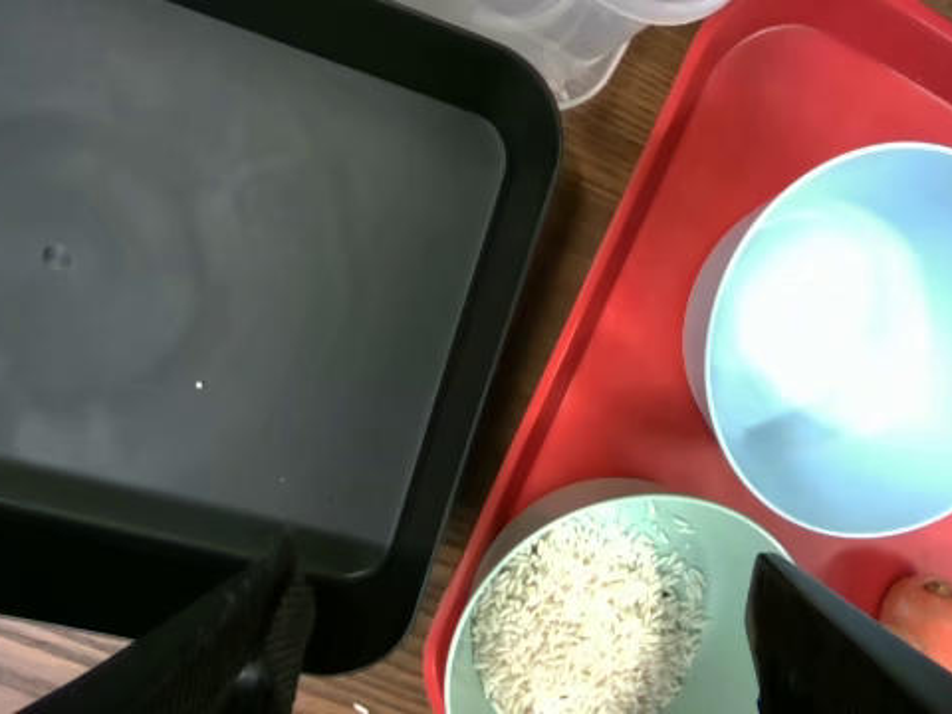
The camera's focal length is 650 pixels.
[request] Is less or more of the red tray @ (816, 78) found on the photo's left half than on its right half?
[reply] less
[request] Does dragging the pale blue bowl @ (873, 340) rightward take it away from the middle of the image?
[reply] yes
